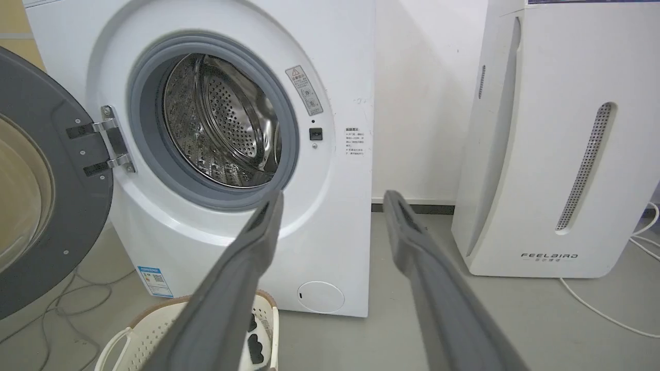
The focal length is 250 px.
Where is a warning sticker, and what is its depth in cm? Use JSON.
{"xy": [304, 89], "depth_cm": 40.6}
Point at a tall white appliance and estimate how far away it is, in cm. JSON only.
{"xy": [547, 154], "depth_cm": 51.5}
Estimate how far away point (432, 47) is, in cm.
76.1
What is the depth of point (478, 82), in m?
0.631
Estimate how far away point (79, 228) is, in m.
0.456
